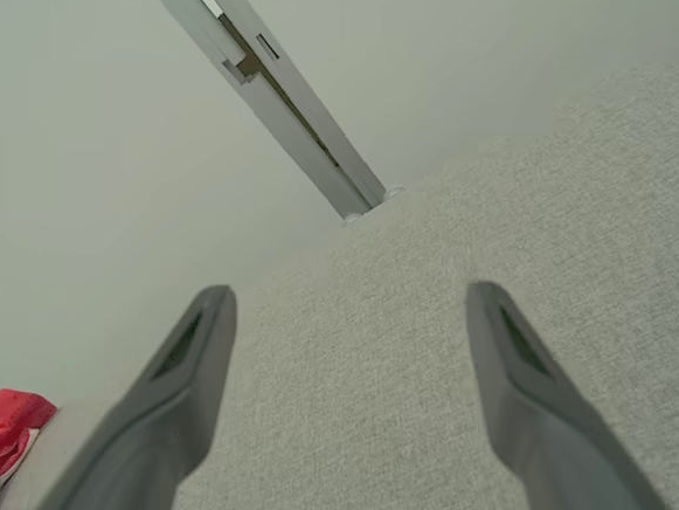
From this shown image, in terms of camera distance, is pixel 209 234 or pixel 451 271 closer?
pixel 451 271

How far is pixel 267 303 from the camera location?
46.8 centimetres

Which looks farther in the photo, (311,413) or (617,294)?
(311,413)

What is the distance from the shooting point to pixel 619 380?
226mm

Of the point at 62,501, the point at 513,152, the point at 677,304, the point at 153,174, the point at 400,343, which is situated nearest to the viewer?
the point at 62,501

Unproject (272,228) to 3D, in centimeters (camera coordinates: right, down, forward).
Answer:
(-9.7, -3.8, 83.5)

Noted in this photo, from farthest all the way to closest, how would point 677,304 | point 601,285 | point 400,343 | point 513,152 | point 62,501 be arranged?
point 513,152 > point 400,343 > point 601,285 > point 677,304 > point 62,501

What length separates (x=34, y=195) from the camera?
0.817 m

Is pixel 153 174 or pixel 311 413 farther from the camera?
pixel 153 174

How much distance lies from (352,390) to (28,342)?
33.53 inches

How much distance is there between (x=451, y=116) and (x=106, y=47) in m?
0.439

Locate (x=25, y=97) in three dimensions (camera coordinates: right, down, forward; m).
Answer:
(-0.411, -0.205, 0.738)

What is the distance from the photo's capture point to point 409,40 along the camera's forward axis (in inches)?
27.17

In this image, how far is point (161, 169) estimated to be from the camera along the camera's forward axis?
2.590 ft

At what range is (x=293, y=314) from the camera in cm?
41.8

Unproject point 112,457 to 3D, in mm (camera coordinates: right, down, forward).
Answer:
(-29, 26, 73)

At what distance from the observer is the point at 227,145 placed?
30.23 inches

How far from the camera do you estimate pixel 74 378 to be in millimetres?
1007

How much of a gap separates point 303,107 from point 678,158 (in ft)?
1.691

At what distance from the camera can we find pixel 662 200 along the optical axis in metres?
0.281

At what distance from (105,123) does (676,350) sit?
28.45 inches

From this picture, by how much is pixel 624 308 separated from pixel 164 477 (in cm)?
22.5

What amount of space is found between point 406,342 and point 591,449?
0.243 metres
